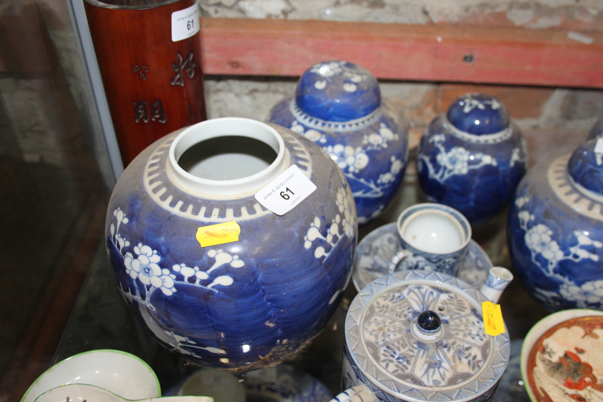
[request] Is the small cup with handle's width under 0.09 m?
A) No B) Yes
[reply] B) Yes
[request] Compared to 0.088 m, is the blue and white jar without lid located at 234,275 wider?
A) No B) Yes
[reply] B) Yes
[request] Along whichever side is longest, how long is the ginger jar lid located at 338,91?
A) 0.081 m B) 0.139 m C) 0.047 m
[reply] A) 0.081 m
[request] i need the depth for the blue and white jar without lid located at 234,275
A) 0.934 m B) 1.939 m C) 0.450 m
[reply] C) 0.450 m
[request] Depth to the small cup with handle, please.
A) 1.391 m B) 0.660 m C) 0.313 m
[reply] B) 0.660 m
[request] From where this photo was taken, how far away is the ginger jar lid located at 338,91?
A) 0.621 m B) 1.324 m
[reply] A) 0.621 m
